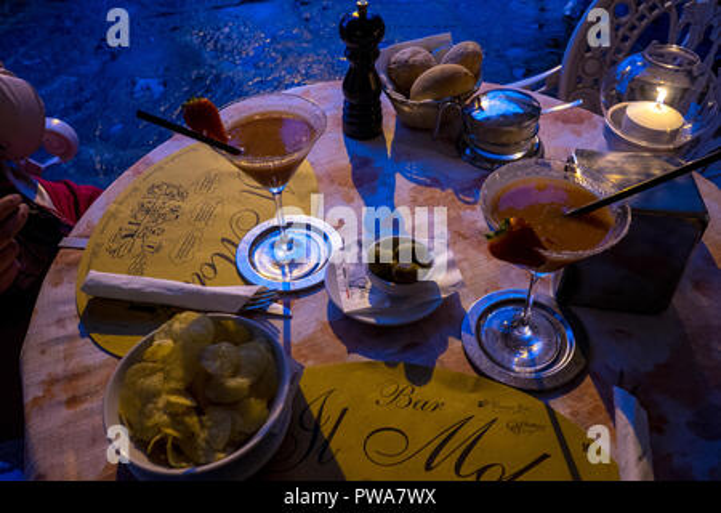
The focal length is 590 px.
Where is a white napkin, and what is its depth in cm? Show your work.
Position in the image: (167, 292)
Edges: (84, 282), (249, 298)
Apparent size = √((249 - 84)² + (298 - 282)²) = 166 px
True size ≈ 15.3 cm
Distance = focal length × true size / apparent size = 590 × 15.3 / 166 = 54.4 cm
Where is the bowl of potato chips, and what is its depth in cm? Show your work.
Position in the image: (201, 398)
Edges: (106, 428), (287, 361)
Apparent size = √((287 - 106)² + (428 - 361)²) = 193 px
True size ≈ 13.9 cm
Distance = focal length × true size / apparent size = 590 × 13.9 / 193 = 42.5 cm
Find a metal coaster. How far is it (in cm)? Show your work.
Position in the image: (523, 379)
Edges: (467, 315), (577, 372)
Apparent size = √((577 - 467)² + (372 - 315)²) = 124 px
True size ≈ 10.7 cm
Distance = focal length × true size / apparent size = 590 × 10.7 / 124 = 50.9 cm
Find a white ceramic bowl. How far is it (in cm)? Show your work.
Position in the image: (231, 459)
Edges: (106, 432), (290, 401)
Apparent size = √((290 - 106)² + (432 - 401)²) = 187 px
True size ≈ 13.2 cm
Distance = focal length × true size / apparent size = 590 × 13.2 / 187 = 41.6 cm
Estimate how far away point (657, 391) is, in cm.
48.4
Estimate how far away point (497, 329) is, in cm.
54.3
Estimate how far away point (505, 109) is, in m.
0.714
